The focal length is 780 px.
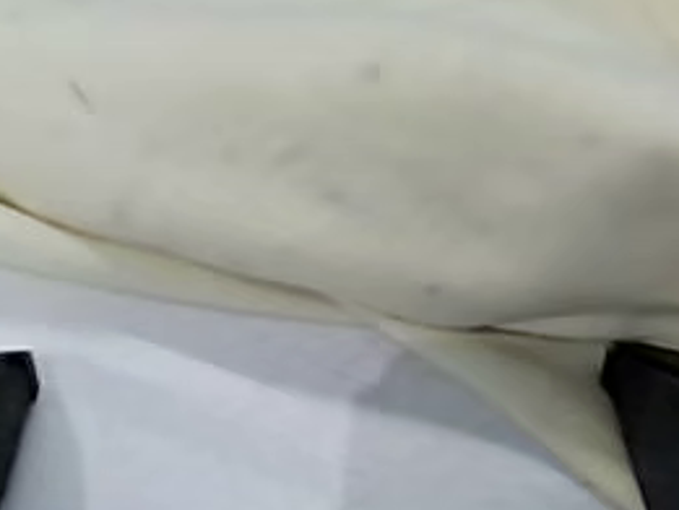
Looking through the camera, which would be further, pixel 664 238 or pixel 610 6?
pixel 610 6

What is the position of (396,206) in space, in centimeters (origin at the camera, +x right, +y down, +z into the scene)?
(0.6, -0.5, 8.3)

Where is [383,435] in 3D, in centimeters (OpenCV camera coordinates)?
(0.5, 2.1, 8.7)

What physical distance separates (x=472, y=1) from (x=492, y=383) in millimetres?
52

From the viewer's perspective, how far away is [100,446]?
3.52 inches

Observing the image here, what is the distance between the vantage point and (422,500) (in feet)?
0.271

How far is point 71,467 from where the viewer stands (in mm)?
88

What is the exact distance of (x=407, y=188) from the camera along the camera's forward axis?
0.082m

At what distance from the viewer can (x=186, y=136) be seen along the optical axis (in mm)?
91

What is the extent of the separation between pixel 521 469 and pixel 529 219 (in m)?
0.028

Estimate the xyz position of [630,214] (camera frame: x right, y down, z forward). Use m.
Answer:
(0.028, -0.004, 0.076)

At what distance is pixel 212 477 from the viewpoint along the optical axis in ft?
0.281

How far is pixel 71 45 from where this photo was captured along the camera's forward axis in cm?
9.8

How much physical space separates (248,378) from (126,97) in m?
0.035

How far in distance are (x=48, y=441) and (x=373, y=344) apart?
0.039 metres

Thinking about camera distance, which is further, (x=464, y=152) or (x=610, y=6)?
(x=610, y=6)

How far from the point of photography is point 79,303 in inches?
3.92

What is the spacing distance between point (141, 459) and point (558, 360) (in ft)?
0.160

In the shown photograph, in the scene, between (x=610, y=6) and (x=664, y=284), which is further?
(x=610, y=6)

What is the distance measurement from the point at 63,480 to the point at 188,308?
25 millimetres

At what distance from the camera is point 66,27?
0.330 ft
